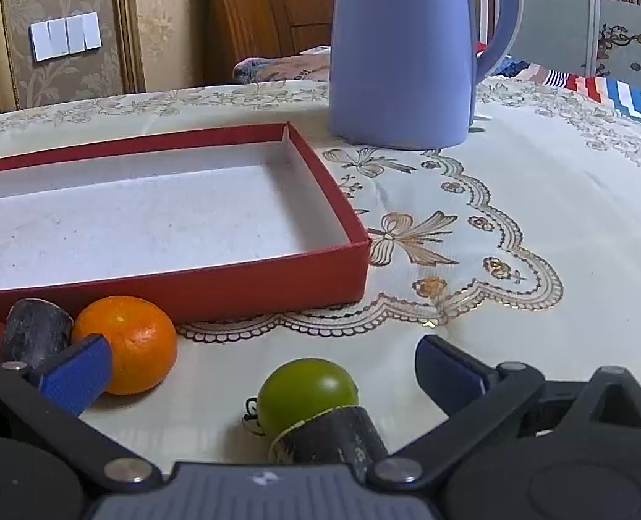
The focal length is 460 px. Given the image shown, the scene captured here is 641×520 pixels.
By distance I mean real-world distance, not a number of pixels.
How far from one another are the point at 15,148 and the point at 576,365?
0.555 m

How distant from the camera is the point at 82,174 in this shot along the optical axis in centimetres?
33.2

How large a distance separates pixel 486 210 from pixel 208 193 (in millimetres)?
200

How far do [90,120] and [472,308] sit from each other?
506 millimetres

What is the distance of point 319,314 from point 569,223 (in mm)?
203

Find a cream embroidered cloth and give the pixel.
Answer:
(554,230)

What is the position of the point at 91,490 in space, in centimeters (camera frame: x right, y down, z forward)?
(-3.1, 3.4, 5.4)

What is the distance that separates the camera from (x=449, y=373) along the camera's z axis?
112 mm

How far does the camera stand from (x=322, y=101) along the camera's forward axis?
0.558m

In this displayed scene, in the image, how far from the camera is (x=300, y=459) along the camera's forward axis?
0.123 metres

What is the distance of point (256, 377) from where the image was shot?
18.7cm

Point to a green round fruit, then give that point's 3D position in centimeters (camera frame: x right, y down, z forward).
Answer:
(308, 399), at (-0.3, 4.4, 14.1)

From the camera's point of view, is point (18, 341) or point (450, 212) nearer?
point (18, 341)

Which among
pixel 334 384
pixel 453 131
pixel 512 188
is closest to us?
pixel 334 384

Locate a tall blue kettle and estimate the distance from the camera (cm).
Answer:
[407,25], 36.9 cm

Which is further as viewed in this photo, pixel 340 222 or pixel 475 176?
pixel 475 176

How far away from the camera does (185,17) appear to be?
1.122 m

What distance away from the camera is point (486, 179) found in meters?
0.355

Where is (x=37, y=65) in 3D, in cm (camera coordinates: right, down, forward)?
(-62.5, -43.3, 82.0)

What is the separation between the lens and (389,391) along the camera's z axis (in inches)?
7.09
